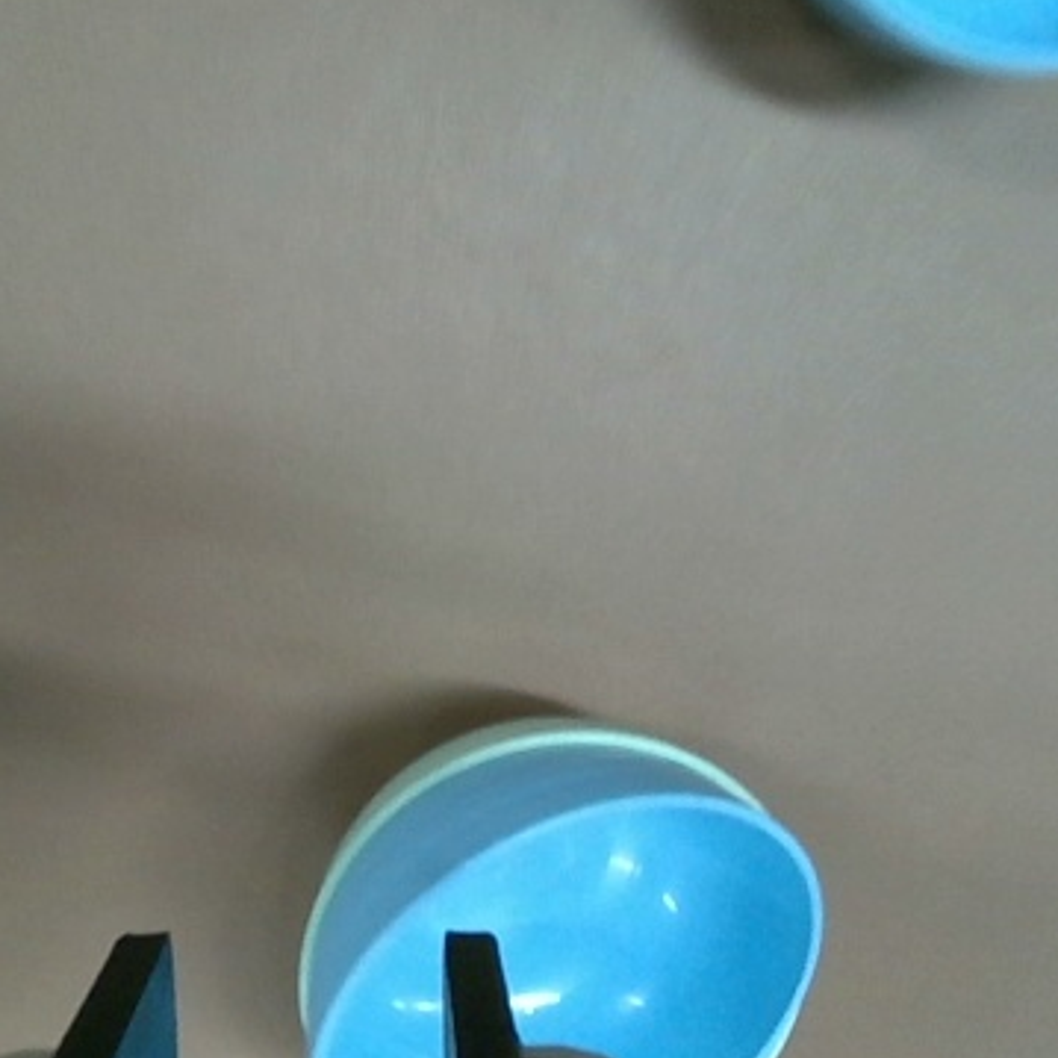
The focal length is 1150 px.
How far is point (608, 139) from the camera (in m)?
0.30
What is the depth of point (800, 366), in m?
0.32
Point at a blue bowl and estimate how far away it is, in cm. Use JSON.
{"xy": [649, 906], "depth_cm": 31.9}
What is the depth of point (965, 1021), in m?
0.38
